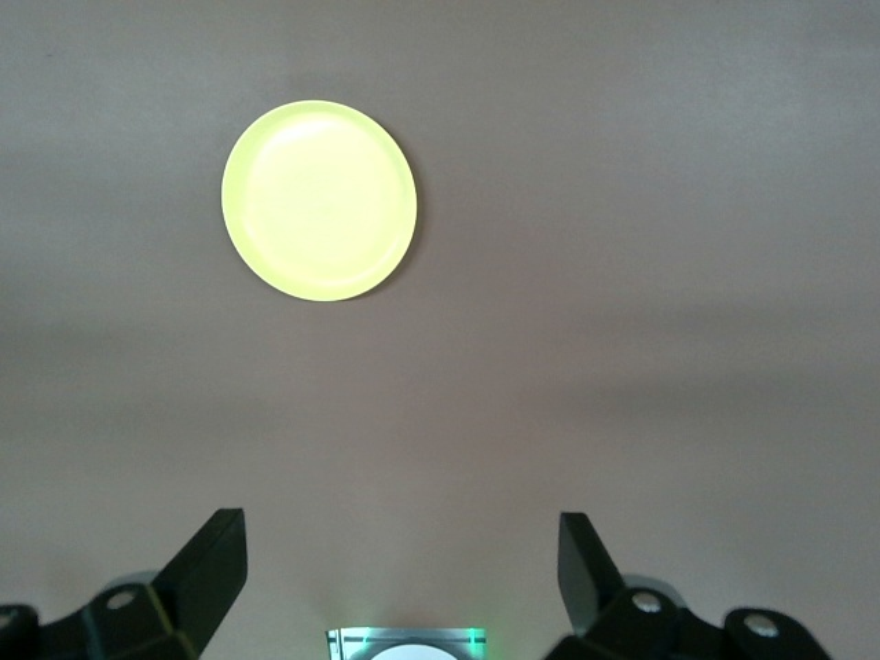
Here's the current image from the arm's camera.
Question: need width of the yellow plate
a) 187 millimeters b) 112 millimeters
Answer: a

